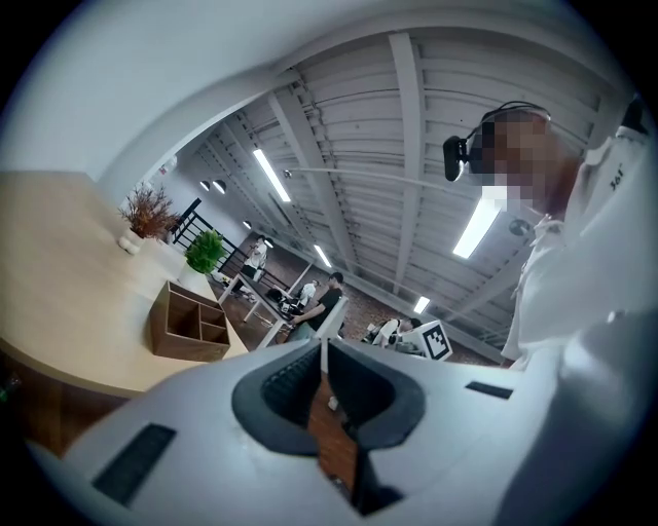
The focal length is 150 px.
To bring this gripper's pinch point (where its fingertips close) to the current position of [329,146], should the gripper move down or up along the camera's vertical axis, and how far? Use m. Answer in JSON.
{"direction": "up", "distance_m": 1.801}

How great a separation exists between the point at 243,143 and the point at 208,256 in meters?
3.564

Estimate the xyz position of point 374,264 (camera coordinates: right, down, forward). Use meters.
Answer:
(1.330, 0.068, 4.367)

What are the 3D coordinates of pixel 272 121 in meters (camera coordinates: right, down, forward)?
(-0.954, -2.423, 2.048)

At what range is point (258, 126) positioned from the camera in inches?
89.96

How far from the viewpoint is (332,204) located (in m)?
2.930

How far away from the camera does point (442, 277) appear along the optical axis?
9.443 feet

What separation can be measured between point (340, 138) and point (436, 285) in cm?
355.3

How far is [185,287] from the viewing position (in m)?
0.561

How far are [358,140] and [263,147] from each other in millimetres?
2260

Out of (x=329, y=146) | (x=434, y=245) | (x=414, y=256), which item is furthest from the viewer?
(x=414, y=256)

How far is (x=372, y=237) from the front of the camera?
341.5cm

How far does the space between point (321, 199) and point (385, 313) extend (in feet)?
12.242

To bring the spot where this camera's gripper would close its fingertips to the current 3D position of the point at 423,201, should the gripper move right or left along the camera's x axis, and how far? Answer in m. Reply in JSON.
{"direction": "right", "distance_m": 1.306}

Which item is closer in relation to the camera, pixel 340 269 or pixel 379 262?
pixel 379 262

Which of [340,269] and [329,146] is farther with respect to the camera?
[340,269]

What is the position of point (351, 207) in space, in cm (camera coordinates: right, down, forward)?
(45.0, -110.2, 298.0)

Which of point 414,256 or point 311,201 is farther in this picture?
point 311,201

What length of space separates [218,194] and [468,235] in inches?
246.26

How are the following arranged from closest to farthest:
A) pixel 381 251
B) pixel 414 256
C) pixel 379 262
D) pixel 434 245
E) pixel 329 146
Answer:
pixel 329 146
pixel 434 245
pixel 414 256
pixel 381 251
pixel 379 262

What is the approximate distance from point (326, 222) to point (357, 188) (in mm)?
1703

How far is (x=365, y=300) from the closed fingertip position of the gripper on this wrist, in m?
4.943

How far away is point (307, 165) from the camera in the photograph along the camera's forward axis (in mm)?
2139

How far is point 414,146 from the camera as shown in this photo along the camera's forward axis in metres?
1.126

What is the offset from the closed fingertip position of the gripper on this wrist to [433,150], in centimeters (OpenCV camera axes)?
(111.4, -125.3, 115.5)

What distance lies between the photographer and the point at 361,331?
14.199ft

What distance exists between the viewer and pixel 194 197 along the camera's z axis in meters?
4.196
